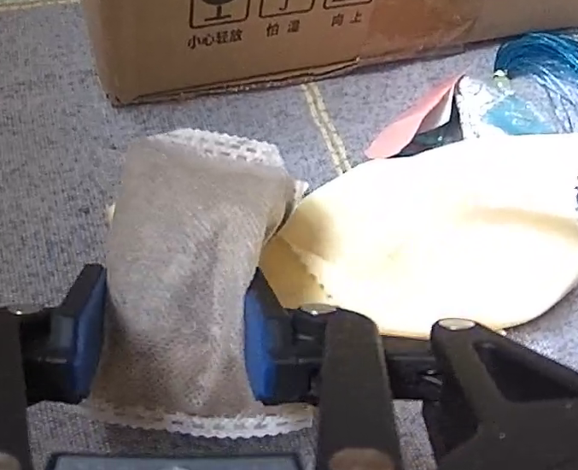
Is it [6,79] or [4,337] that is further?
[6,79]

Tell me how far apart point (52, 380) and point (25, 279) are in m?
0.09

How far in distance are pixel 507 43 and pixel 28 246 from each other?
221 millimetres

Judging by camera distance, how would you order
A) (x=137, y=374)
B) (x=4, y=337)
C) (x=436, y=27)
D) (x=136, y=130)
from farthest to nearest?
1. (x=436, y=27)
2. (x=136, y=130)
3. (x=137, y=374)
4. (x=4, y=337)

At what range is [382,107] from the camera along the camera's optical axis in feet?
0.80

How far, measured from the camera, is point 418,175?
0.20 m

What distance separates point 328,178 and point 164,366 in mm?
110

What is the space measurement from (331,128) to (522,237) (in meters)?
0.08

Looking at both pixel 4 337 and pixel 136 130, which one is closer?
pixel 4 337

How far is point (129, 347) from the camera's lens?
0.13 meters

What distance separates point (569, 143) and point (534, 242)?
0.04 meters

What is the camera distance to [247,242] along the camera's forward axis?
14.0 cm

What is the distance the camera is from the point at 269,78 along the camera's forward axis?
23.3 cm

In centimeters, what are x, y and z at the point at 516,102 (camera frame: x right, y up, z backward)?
(9.0, 4.8, -23.5)

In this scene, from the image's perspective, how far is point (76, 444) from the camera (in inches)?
5.98

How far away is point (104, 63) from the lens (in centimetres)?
19.9

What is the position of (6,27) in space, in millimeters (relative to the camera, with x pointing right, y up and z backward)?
(-114, 83, -231)

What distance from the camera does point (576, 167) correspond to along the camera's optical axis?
0.643 feet

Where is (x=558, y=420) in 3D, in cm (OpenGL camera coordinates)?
(3.5, -2.4, -7.4)

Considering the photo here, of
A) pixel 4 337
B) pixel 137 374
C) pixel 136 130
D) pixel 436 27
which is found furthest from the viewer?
pixel 436 27

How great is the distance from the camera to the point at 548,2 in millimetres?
260

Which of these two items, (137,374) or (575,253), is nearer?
(137,374)

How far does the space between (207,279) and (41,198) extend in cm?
9.1
